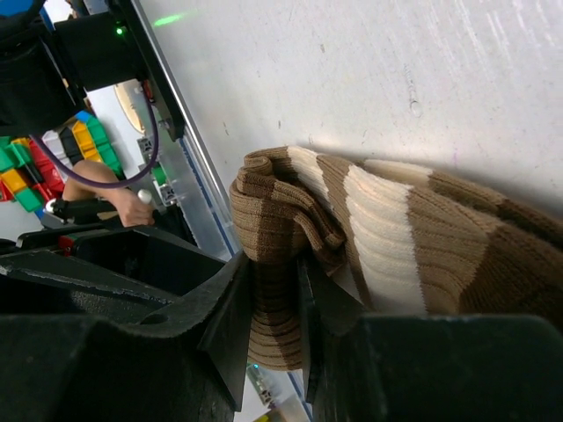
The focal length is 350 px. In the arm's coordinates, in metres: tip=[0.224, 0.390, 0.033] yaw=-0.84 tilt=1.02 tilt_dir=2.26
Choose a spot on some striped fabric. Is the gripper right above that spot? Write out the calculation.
Striped fabric: at (420, 241)
Spot straight below the gripper: (319, 231)
Gap right in the image ~ 0.052 m
Gap up in the image ~ 0.061 m (as if seen from straight overhead; perspective puts the point's pixel below the landing spot)
Image right, in the arm's axes = (cos(yaw), sin(yaw)) = (cos(-0.84), sin(-0.84)) = (0.667, -0.745)
Image up, in the arm's axes = (-sin(yaw), cos(yaw)) = (0.745, 0.667)
Move = gap right * image right + gap up * image up = 0.052 * (0.667, -0.745) + 0.061 * (0.745, 0.667) = (0.080, 0.002) m
Goal = tip + move = (0.224, 0.390) + (0.080, 0.002) = (0.304, 0.392) m
Length of the move = sqrt(0.080**2 + 0.002**2) = 0.080 m
Lined up (within 0.02 m)? 0.080 >= 0.02, so no
